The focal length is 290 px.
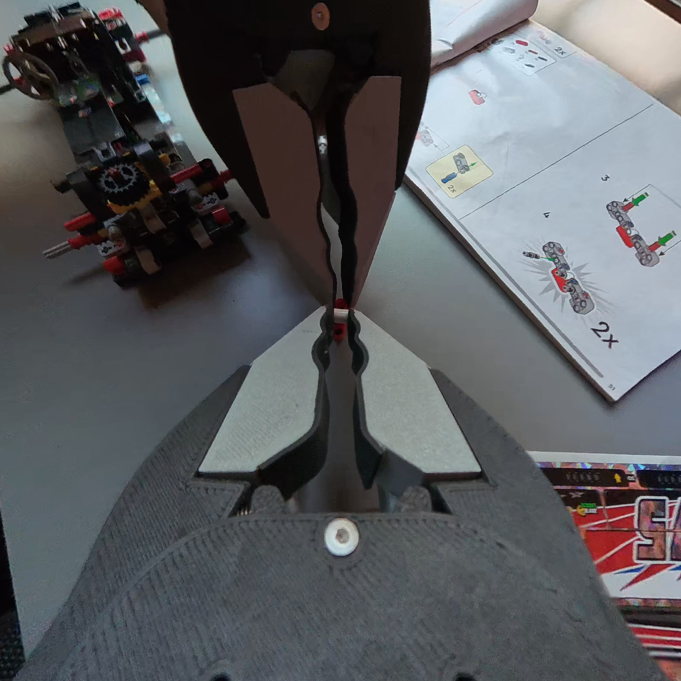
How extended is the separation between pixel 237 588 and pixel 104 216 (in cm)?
17.2

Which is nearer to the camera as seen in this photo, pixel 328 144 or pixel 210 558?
pixel 210 558

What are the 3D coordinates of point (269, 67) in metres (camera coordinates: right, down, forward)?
(-0.023, -0.089, 0.093)

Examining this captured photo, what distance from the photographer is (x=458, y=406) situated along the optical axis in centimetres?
8.1

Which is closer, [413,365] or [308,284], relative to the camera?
[413,365]

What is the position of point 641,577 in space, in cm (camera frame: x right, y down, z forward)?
(13.5, 10.7, 12.9)

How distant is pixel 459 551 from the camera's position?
0.048 metres

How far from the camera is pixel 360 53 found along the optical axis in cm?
10.1

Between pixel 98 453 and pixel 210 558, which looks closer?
pixel 210 558

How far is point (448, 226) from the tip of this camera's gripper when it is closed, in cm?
9.7

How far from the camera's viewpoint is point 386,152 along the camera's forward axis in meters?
0.121

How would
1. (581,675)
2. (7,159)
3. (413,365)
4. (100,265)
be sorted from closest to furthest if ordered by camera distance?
(581,675) → (413,365) → (100,265) → (7,159)

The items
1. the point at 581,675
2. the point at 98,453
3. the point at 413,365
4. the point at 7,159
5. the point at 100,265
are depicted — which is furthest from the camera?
the point at 7,159

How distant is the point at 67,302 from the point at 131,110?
162mm

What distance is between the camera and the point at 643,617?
12.4 cm

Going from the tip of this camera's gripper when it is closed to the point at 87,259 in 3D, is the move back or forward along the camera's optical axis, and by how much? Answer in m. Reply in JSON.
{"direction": "forward", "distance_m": 0.032}

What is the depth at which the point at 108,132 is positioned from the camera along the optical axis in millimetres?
141

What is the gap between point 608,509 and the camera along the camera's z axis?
137mm

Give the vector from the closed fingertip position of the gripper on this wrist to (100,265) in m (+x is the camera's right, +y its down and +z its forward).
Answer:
(-0.153, -0.034, 0.031)

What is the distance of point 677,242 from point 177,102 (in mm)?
364

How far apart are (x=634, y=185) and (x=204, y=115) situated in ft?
0.849

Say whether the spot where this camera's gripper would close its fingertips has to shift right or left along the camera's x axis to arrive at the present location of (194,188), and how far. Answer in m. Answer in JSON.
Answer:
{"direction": "left", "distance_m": 0.085}

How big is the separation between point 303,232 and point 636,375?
18.8 centimetres

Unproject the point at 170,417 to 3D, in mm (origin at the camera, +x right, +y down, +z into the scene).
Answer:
(-92, 42, 154)

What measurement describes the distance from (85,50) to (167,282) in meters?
0.166

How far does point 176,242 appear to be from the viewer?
0.172 meters

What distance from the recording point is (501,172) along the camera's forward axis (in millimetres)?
194
